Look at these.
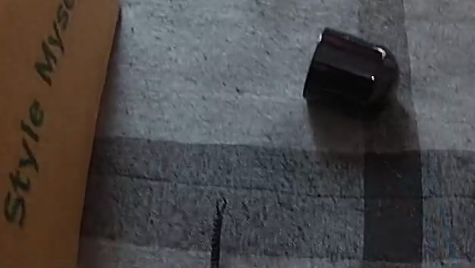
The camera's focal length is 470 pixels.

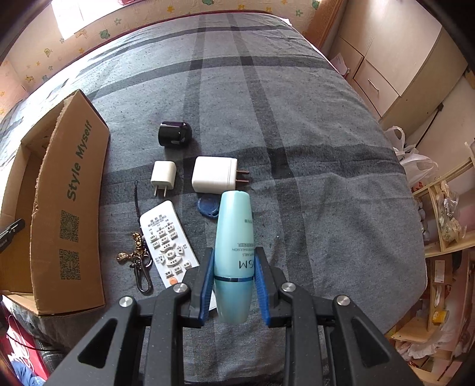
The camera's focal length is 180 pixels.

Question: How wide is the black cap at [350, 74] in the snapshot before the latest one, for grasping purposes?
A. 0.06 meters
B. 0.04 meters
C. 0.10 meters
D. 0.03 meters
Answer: B. 0.04 meters

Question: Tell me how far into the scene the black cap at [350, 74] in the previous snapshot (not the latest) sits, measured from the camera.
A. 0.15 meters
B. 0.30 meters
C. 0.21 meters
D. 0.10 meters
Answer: C. 0.21 meters

